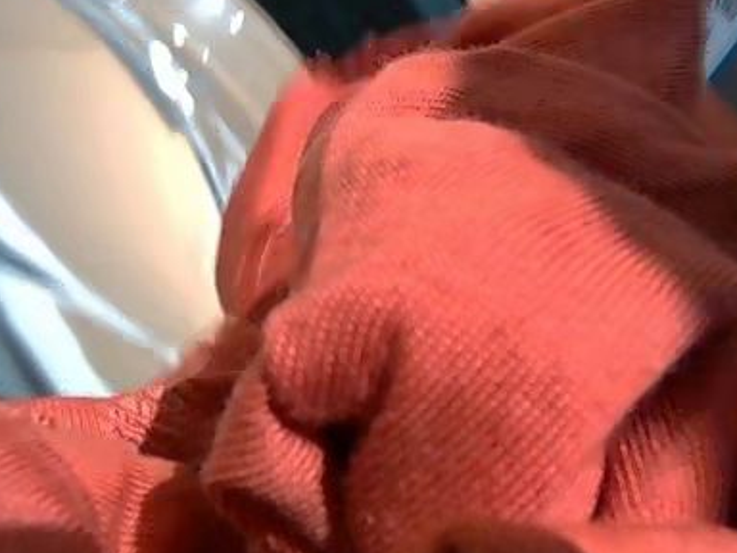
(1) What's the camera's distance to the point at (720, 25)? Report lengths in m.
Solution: Depth: 0.285m.
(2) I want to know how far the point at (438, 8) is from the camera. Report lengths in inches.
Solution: That's 10.4in.
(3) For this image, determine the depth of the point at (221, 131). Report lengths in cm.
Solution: Close to 30.5cm.
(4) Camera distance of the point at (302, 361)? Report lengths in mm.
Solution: 83mm, roughly.
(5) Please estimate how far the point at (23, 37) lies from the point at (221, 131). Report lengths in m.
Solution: It comes to 0.080m.
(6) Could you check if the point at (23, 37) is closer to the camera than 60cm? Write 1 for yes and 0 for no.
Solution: 1
